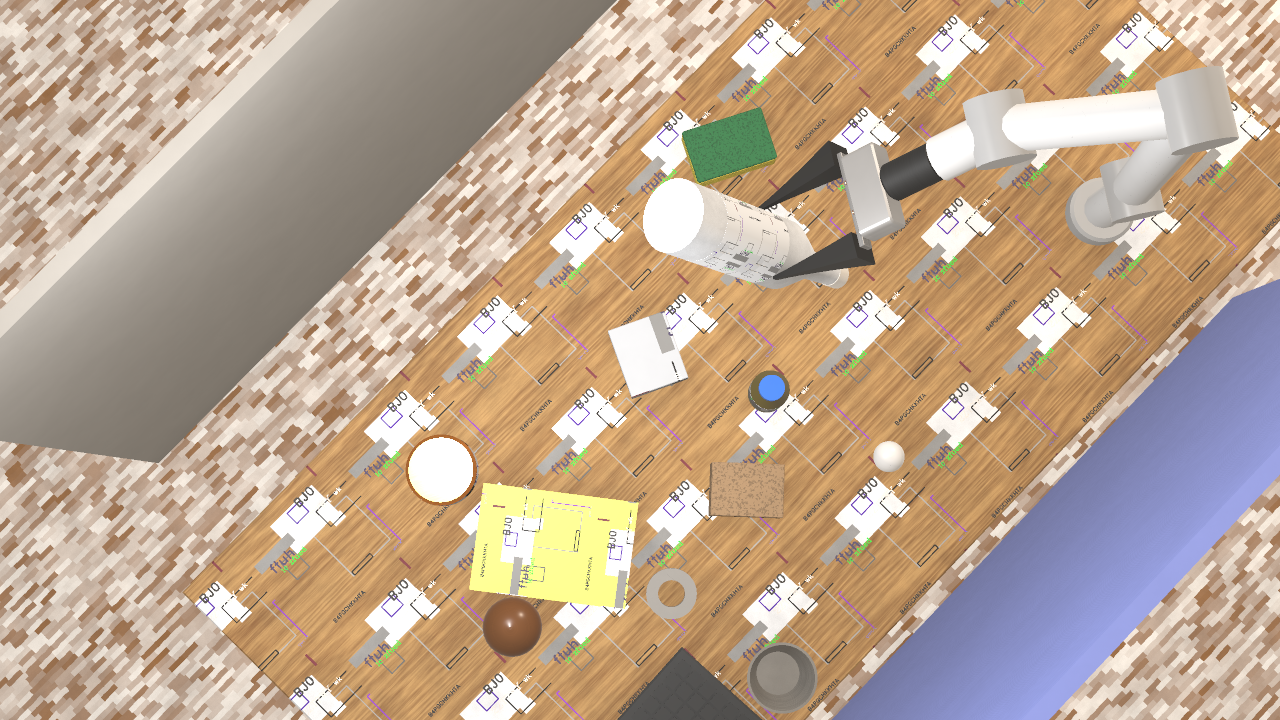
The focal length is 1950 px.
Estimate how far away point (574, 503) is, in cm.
233.9
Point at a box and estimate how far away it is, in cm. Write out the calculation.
Location: (746, 490)
Edge pixels: (709, 488), (783, 491)
Size in the image = √((783 − 709)² + (491 − 488)²) = 74 px
True size ≈ 8.6 cm
Distance = focal length × true size / size in the image = 1950 × 8.6 / 74 = 226.6 cm
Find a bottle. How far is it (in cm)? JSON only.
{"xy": [768, 391], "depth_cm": 225.9}
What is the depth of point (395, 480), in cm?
235.2
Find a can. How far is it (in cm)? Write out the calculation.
Location: (442, 470)
Edge pixels: (416, 445), (466, 495)
Size in the image = √((466 − 416)² + (495 − 445)²) = 71 px
True size ≈ 8.5 cm
Distance = focal length × true size / size in the image = 1950 × 8.5 / 71 = 233.5 cm
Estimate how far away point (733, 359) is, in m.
2.36
